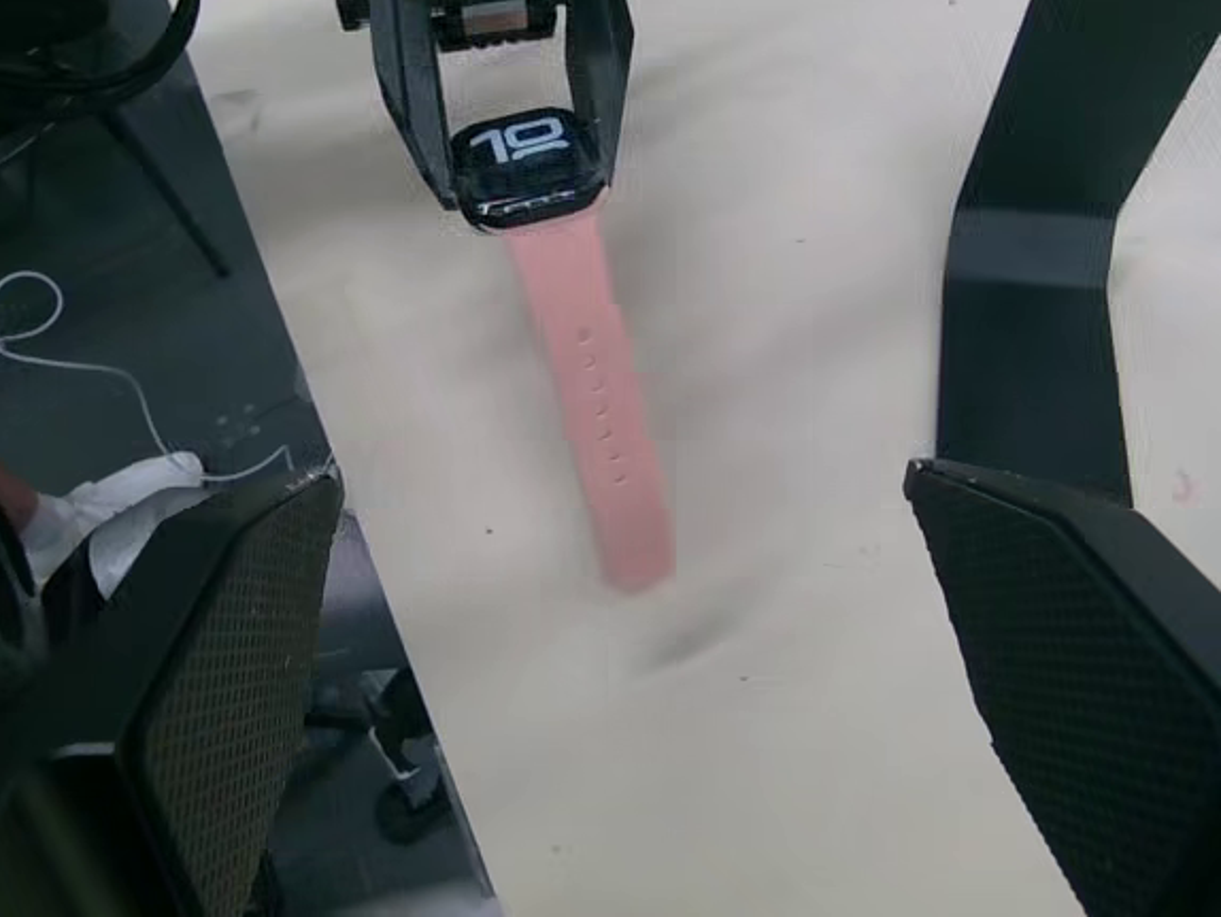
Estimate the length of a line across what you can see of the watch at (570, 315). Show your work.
True span ≈ 14.4 cm
Edges: (509, 117), (652, 583)
Span in pixels = √((652 − 509)² + (583 − 117)²) = 487 px
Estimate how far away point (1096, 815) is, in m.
0.069
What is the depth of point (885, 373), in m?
0.284
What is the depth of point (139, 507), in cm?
42.8
